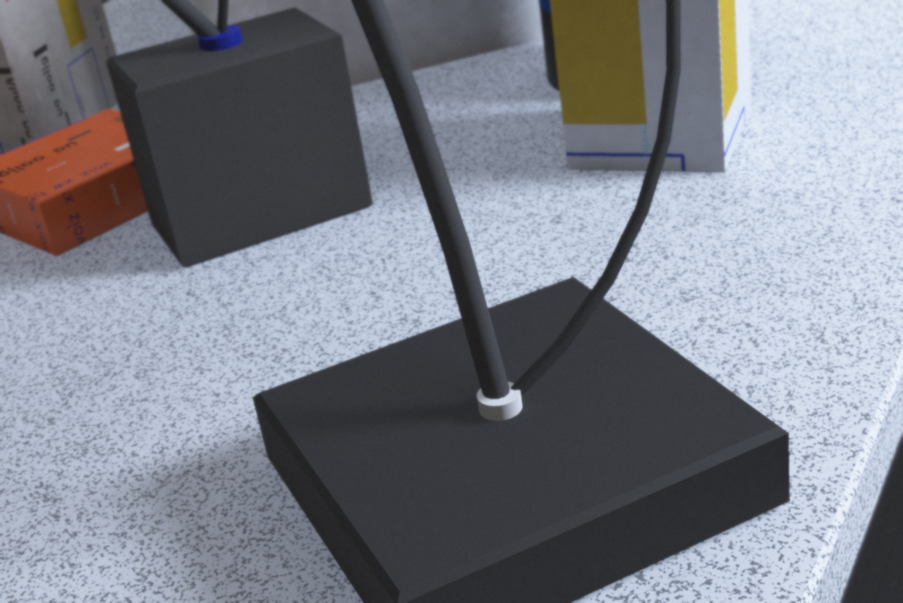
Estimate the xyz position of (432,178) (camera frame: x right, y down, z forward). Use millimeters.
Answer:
(-5, -32, 342)

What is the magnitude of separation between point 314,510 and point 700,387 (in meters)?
0.112

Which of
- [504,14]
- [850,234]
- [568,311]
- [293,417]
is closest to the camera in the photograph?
[293,417]

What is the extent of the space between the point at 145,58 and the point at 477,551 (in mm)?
293

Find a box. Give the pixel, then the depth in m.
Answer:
(70, 185), 0.558 m

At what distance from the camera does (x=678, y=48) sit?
0.362 meters

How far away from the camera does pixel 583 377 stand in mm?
373

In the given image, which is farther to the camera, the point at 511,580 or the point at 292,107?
the point at 292,107

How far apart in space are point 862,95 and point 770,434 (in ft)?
0.986

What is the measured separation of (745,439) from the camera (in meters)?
0.337

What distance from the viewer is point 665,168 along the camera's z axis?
54.8cm

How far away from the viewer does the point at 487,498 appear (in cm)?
33.0

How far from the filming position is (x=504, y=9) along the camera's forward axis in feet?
2.320

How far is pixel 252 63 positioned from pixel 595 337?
0.198m

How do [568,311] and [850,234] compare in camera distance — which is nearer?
[568,311]

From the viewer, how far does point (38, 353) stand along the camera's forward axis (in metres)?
0.487

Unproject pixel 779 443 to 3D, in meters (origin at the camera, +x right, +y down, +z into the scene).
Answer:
(0.086, 0.037, 0.340)

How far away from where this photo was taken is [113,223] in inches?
22.67
